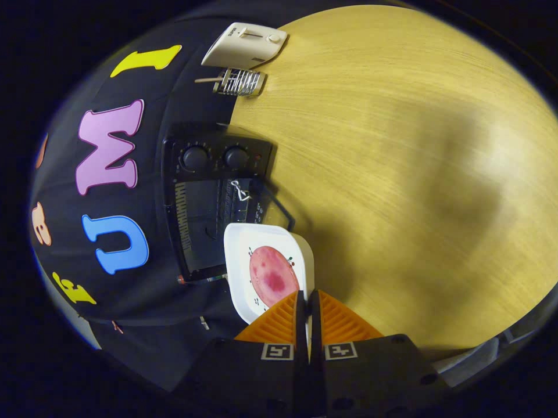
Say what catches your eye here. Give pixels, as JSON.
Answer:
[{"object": "pink round food", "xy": [272, 276]}, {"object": "white plate", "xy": [240, 255]}, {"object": "open black toaster oven", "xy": [206, 197]}]

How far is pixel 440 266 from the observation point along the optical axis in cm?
13.6

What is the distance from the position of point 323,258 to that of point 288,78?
369mm

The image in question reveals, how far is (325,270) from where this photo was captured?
0.277 meters

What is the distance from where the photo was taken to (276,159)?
0.323m

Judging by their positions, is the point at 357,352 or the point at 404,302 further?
the point at 404,302

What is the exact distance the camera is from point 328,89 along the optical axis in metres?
0.218

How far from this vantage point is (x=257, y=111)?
0.358 metres

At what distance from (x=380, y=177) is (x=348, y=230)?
0.294ft

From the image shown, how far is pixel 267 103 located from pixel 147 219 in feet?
2.074

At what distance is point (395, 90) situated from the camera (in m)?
0.146

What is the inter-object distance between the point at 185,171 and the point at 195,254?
0.711ft

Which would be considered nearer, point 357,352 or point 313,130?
point 357,352

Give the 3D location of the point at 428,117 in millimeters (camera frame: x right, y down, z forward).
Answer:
(145, -112, 127)

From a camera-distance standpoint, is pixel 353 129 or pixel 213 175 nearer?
pixel 353 129

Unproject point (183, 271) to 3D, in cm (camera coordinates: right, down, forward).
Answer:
(-21.0, 14.8, 35.4)

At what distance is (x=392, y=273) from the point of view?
186mm

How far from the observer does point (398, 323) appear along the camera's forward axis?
0.574 feet
